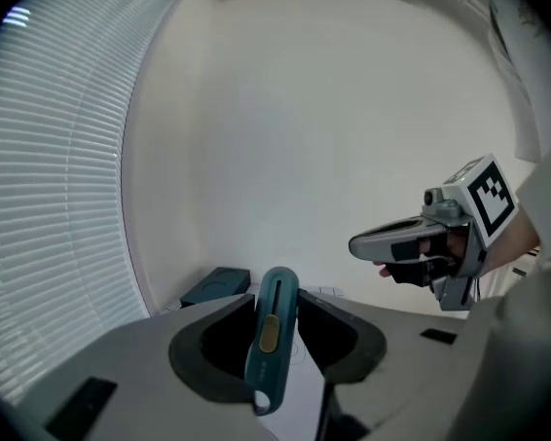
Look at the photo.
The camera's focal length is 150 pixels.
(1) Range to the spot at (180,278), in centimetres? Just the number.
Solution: 47.5
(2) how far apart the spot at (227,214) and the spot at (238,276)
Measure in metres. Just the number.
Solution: 0.244
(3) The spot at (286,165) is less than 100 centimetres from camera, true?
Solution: yes
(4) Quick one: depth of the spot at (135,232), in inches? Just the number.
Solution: 12.7
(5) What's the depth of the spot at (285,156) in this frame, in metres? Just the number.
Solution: 0.505
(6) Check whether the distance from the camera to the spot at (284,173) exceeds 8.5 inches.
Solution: yes
